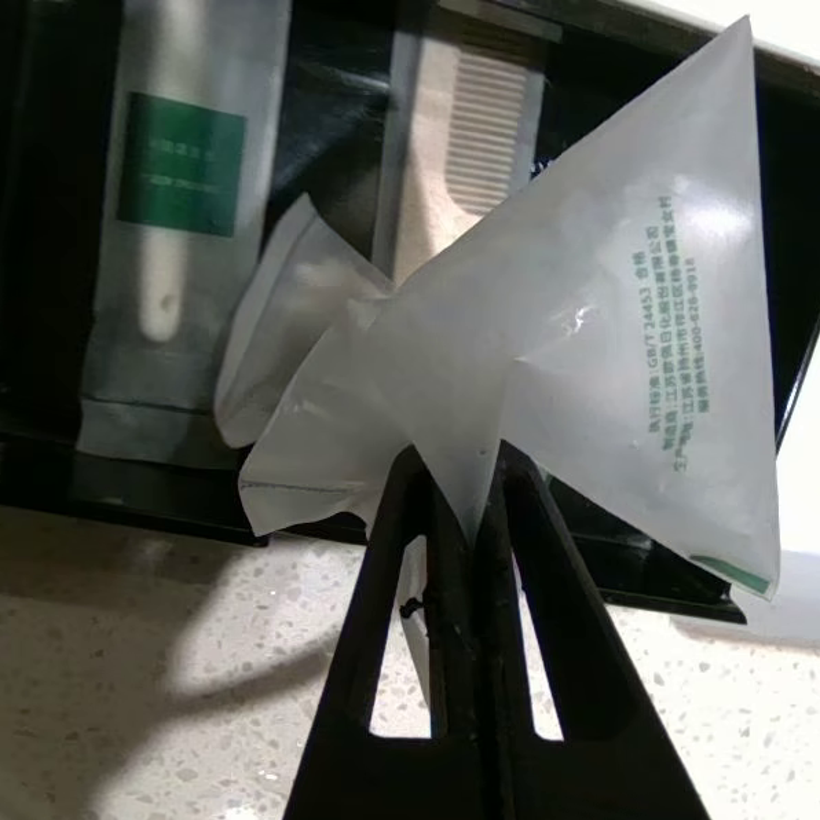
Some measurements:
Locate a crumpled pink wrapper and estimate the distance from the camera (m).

not in frame

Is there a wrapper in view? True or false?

true

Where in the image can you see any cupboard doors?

not in this picture

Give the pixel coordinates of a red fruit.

not visible

